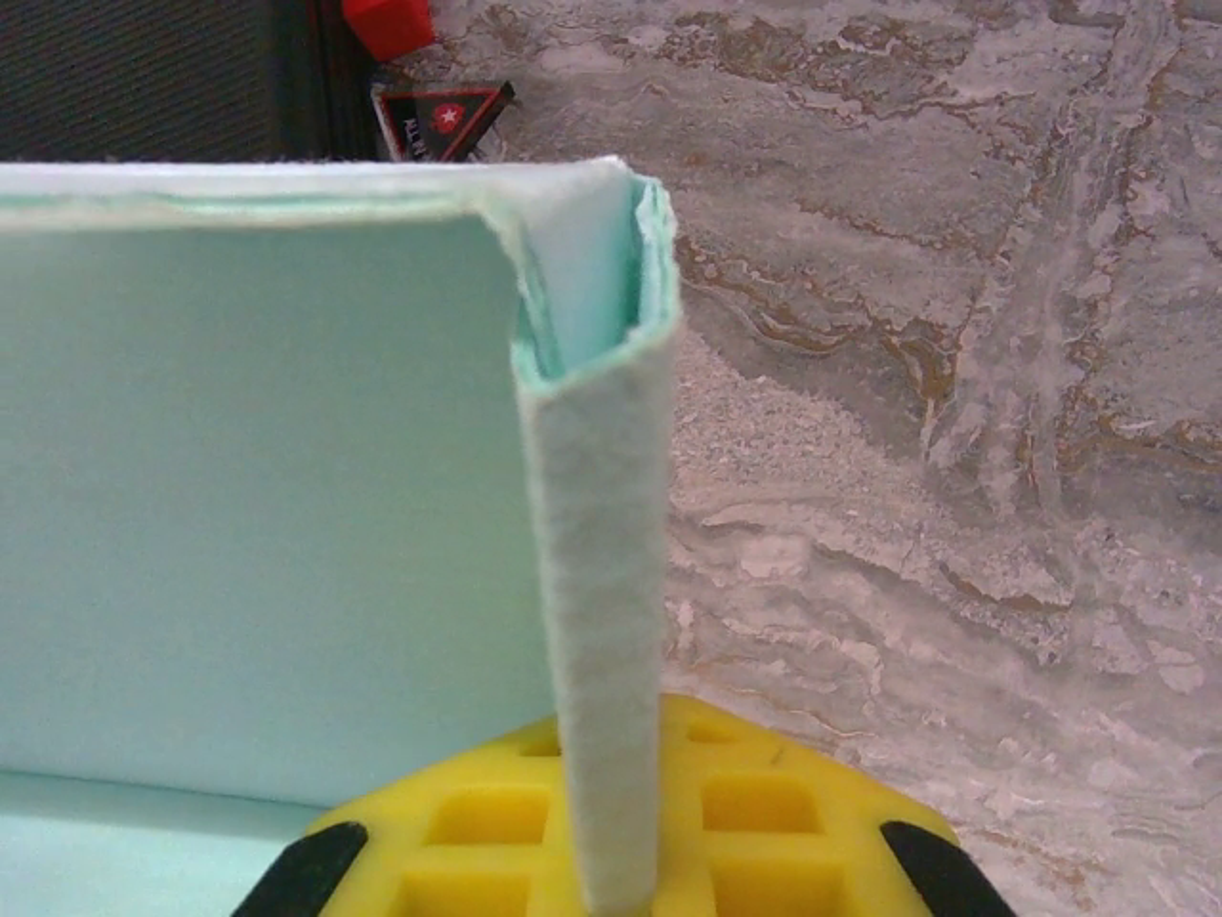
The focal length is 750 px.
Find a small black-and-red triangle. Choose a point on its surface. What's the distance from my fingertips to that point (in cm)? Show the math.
Where the fingertips would meet: pixel (622, 741), depth ≈ 9.3 cm
Small black-and-red triangle: pixel (430, 125), depth ≈ 32.8 cm
Forward = object depth - fingertip depth = 32.8 - 9.3 = 23.5 cm
Right of the fingertips ≈ -8.2 cm
Down from the fingertips ≈ -18.3 cm
Total distance = √(forward² + right² + down²) = √(23.5² + (-8.2)² + (-18.3)²) = 30.9 cm
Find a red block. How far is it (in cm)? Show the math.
Location: (392, 27)
Edge pixels: (354, 30), (432, 30)
Span in pixels = 432 - 354 = 78 px
Physical span ≈ 3.5 cm
Depth = focal length · physical span / span in pixels = 750 · 3.5 / 78 = 33.7 cm
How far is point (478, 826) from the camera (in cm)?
7.2
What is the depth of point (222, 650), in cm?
10.8
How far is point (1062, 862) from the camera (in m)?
0.222
